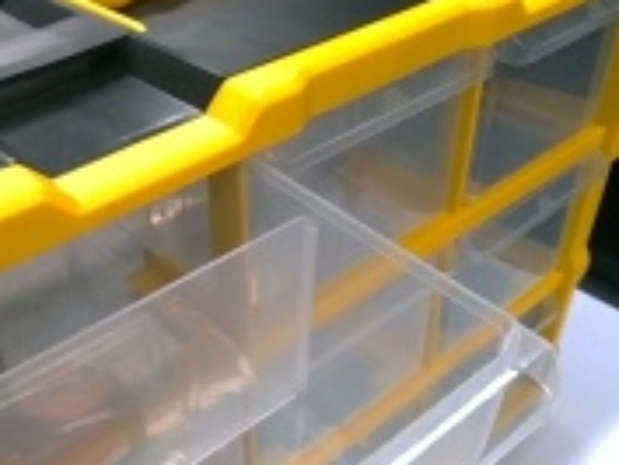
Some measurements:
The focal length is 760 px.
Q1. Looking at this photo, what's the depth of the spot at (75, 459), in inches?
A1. About 8.4in

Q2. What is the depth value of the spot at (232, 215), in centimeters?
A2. About 24.1cm

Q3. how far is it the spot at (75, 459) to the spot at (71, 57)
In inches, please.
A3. About 4.9in

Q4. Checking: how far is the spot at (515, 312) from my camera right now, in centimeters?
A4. About 45.1cm

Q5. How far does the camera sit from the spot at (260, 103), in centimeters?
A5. About 21.6cm

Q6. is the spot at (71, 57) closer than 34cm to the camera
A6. Yes

